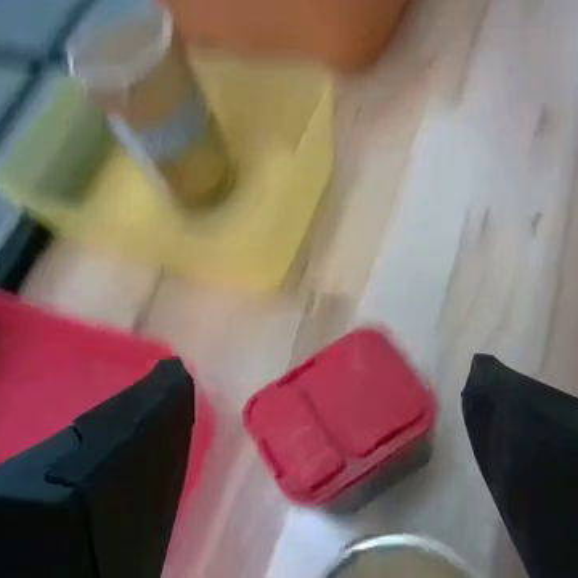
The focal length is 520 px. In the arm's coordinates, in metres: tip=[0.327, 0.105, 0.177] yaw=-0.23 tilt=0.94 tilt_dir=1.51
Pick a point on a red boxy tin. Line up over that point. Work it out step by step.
Red boxy tin: pixel (341, 419)
Spot straight below the gripper: (370, 489)
Offset right in the picture ≈ -0.008 m
Offset up in the picture ≈ 0.022 m
Picture right, in the arm's axes = (cos(yaw), sin(yaw)) = (cos(-0.23), sin(-0.23)) = (0.974, -0.228)
Picture up, in the arm's axes = (-sin(yaw), cos(yaw)) = (0.228, 0.974)
Move = offset right · picture right + offset up · picture up = -0.008 · (0.974, -0.228) + 0.022 · (0.228, 0.974) = (-0.003, 0.023) m
New position = tip + move = (0.327, 0.105) + (-0.003, 0.023) = (0.324, 0.128) m
Length of the move = √((-0.003)² + 0.023²) = 0.023 m
Lined up before the move (within 0.02 m)? 0.023 ≥ 0.02, so no
